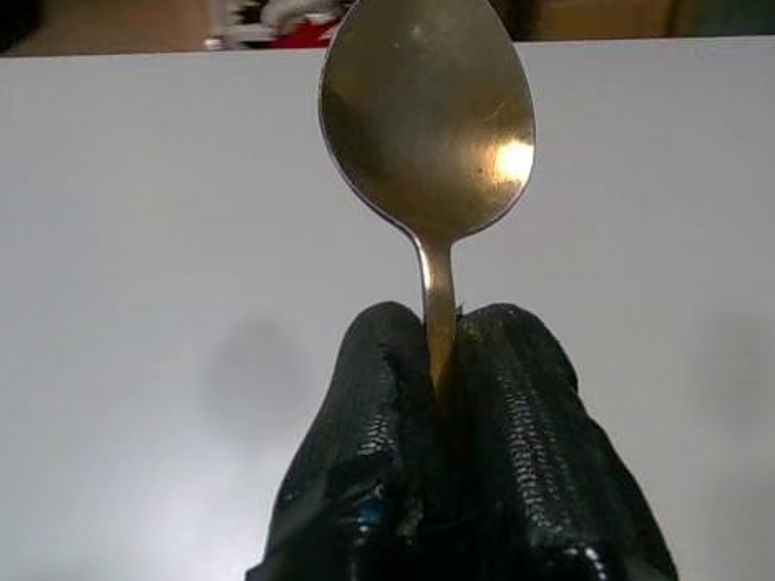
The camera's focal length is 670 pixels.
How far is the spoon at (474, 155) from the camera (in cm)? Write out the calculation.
True size ≈ 3.5 cm
Edge pixels: (367, 203), (533, 130)
Size in pixels = sqrt((533 - 367)^2 + (203 - 130)^2) = 181 px
Distance = focal length * true size / size in pixels = 670 * 3.5 / 181 = 13.0 cm
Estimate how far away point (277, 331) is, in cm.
30.3
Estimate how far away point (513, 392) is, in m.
0.074
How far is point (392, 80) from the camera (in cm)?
12.5
